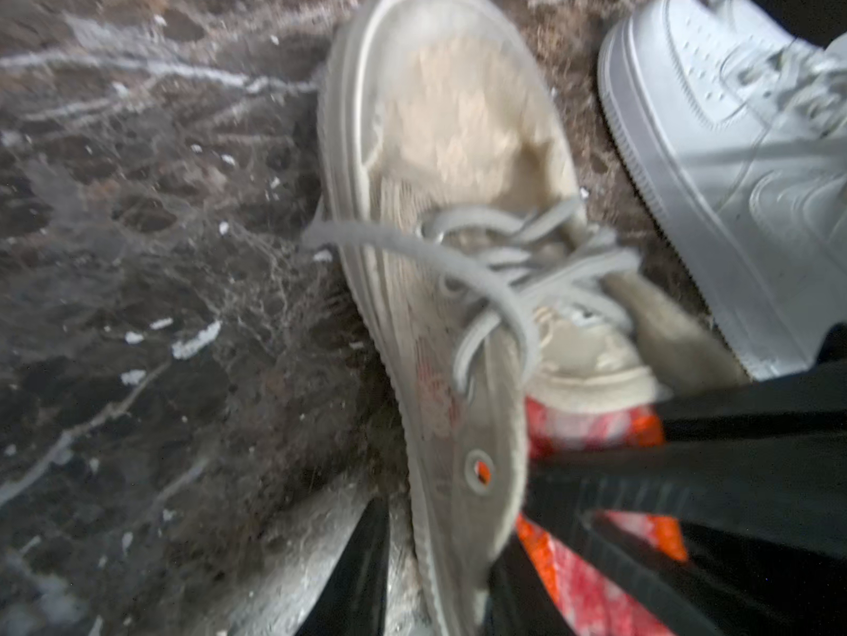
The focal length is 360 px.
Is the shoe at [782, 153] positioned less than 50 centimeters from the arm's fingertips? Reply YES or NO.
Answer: YES
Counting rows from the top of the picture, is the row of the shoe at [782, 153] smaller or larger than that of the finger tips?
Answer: smaller
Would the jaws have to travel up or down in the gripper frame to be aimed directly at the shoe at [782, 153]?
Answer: up
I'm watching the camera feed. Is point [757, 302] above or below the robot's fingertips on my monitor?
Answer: above
